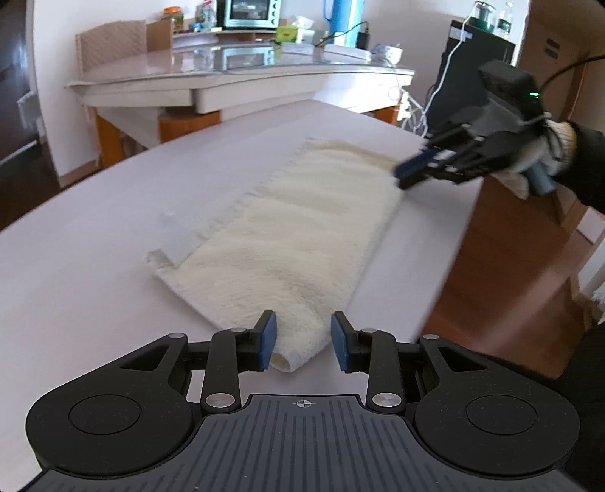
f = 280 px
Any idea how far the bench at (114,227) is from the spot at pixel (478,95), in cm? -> 127.6
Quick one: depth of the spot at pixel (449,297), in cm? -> 110.6
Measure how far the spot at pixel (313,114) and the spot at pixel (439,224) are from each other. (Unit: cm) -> 33.8
